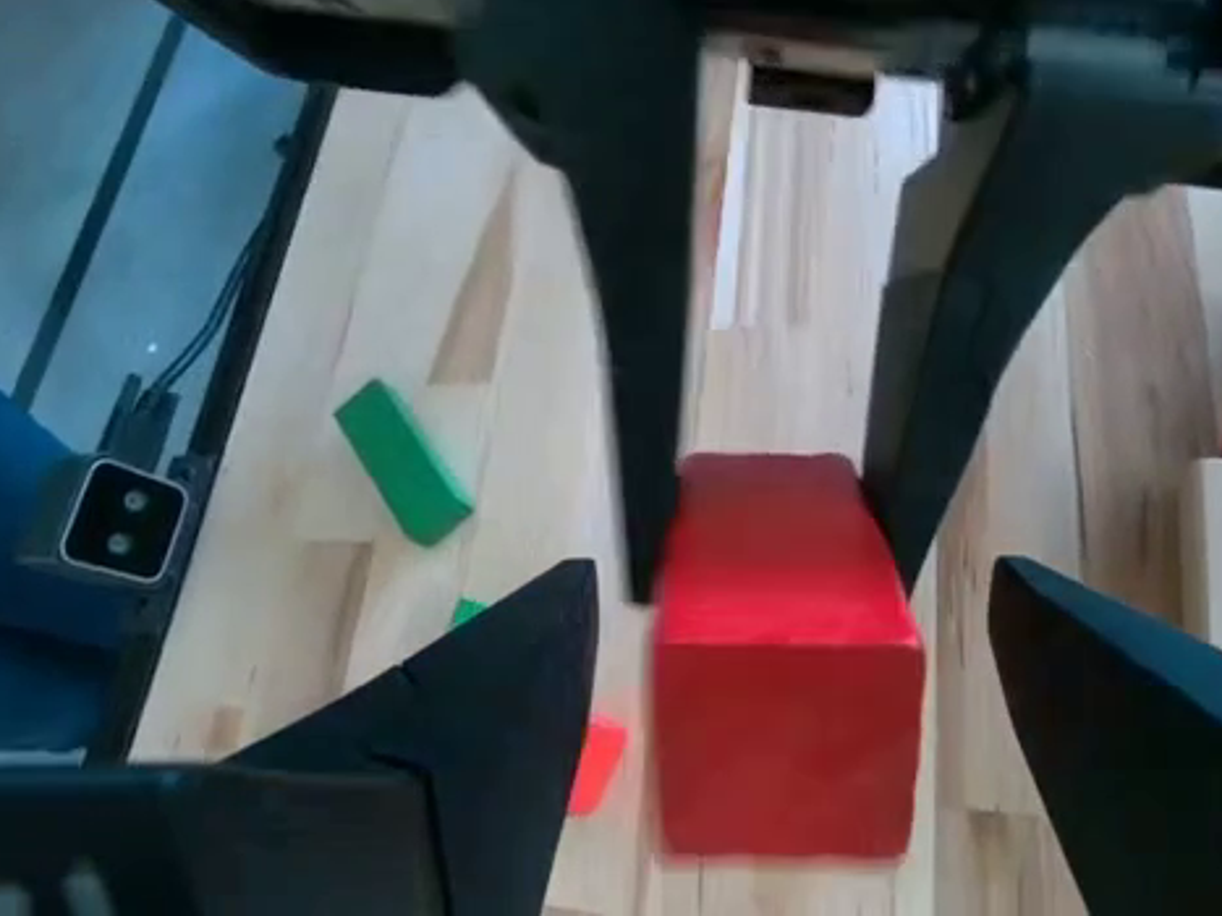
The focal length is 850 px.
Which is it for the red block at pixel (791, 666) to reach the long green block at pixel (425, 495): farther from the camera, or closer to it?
farther
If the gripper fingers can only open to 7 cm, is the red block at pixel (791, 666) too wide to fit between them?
nope
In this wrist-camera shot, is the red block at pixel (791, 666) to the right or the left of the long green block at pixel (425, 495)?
right
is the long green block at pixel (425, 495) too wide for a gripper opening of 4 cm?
nope
